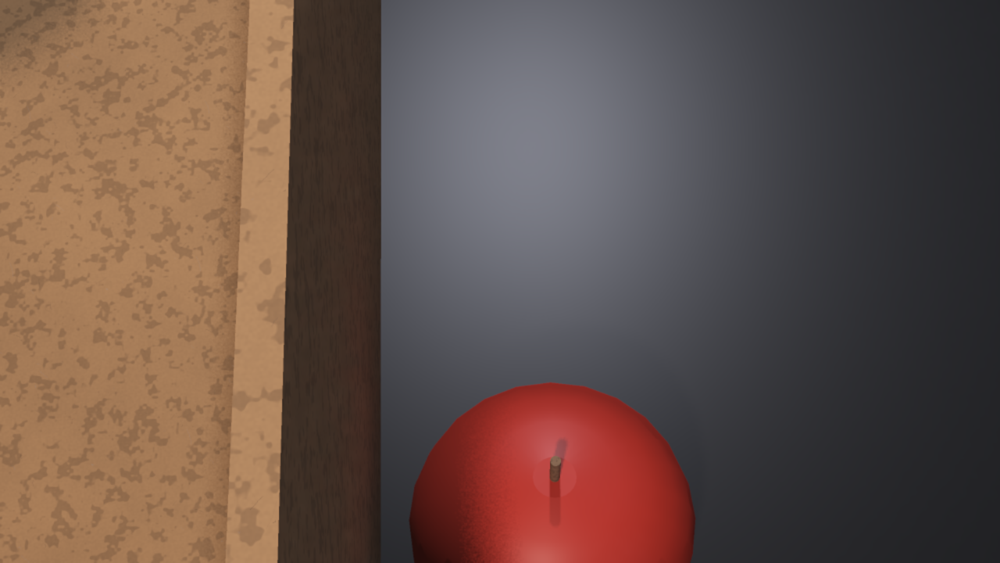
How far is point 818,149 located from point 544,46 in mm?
92

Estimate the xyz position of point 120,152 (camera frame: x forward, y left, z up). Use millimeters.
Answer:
(536, 115, 39)

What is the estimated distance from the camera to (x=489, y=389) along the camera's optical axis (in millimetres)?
502

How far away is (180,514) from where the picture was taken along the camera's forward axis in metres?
0.482

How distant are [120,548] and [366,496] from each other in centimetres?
8.7

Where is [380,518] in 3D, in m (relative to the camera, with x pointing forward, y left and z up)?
(0.480, 0.033, -0.064)

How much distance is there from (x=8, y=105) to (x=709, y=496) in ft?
0.801

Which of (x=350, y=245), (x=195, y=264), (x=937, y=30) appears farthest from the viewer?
(x=937, y=30)

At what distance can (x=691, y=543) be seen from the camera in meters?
0.437

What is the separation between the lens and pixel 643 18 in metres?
0.561

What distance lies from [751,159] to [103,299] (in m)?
0.197

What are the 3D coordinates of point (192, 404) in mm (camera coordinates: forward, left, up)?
(497, 86, -35)

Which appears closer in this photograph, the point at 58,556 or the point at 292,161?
the point at 292,161

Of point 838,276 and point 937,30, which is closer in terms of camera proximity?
point 838,276

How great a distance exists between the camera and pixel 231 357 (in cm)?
50.3

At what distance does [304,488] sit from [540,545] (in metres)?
0.135

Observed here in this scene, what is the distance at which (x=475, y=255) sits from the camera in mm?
522

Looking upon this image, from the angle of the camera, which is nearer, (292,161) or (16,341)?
(292,161)

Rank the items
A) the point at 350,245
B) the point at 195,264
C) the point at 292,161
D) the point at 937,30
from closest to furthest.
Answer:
1. the point at 292,161
2. the point at 350,245
3. the point at 195,264
4. the point at 937,30

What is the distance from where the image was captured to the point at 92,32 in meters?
0.557

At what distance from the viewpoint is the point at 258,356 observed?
0.864 ft

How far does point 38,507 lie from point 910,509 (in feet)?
0.782

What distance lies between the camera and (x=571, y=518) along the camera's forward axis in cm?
41.5
